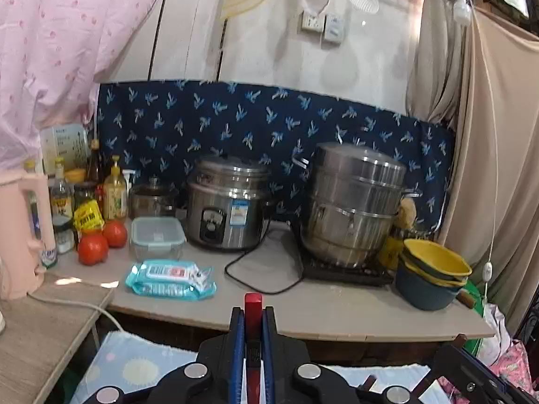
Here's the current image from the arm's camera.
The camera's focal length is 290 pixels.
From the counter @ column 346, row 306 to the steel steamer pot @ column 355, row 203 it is 26 cm.
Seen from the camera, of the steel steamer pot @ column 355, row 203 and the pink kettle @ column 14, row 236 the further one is the steel steamer pot.
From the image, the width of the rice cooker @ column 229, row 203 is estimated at 22 cm.
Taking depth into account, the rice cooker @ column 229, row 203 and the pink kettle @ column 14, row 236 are 55 cm apart.
